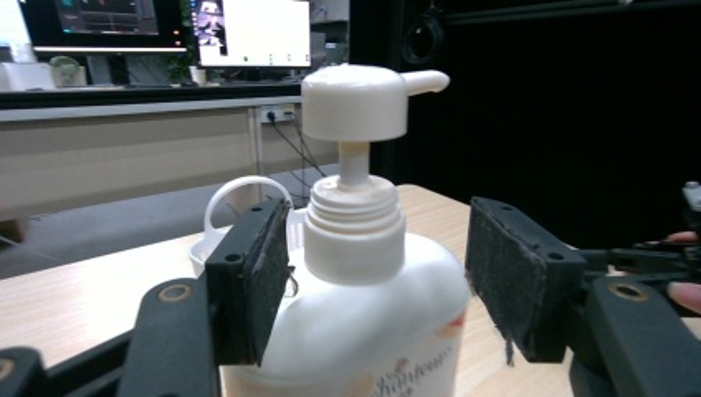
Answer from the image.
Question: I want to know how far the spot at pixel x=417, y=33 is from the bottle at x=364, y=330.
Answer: 1.40 meters

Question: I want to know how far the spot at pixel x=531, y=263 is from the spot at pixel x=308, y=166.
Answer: 1.91 meters

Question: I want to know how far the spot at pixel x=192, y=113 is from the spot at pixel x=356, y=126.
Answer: 1.63 meters

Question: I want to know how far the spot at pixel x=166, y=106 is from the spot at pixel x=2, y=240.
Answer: 1.41 meters

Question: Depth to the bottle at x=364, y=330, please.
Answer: Estimated at 0.11 meters.

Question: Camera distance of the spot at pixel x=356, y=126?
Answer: 0.10 meters, roughly.

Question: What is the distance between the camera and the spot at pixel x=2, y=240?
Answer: It's 1.76 meters away.

